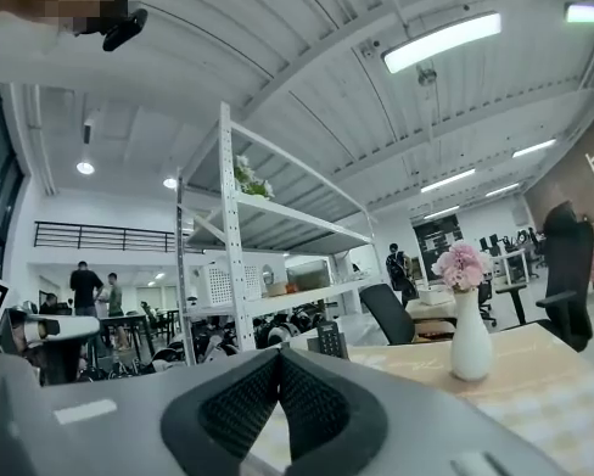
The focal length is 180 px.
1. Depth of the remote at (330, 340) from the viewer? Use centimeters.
38.8 centimeters
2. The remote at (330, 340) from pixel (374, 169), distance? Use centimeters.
358.0 centimeters
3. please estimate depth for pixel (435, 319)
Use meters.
1.152 meters
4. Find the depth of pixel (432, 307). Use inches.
55.0 inches
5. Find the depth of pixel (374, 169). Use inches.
130.8 inches
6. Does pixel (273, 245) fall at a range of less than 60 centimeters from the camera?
no
